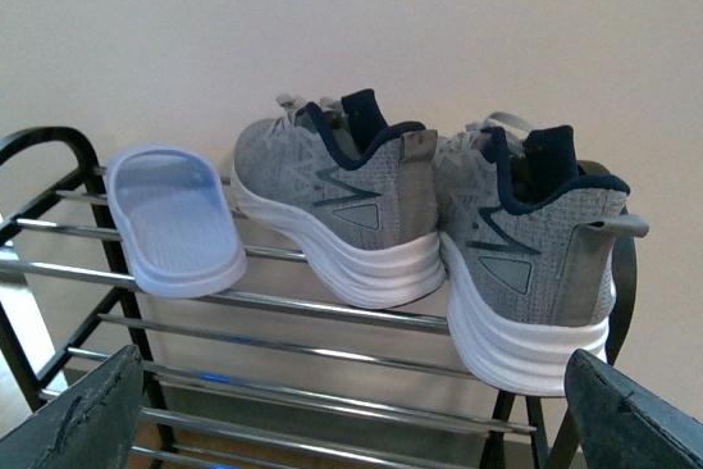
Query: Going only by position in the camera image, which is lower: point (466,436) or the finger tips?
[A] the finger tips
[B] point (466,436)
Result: B
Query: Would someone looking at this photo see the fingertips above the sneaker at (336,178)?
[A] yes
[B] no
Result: B
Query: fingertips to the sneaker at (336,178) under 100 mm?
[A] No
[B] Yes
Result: A
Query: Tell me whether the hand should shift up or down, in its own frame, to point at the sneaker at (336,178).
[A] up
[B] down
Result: B
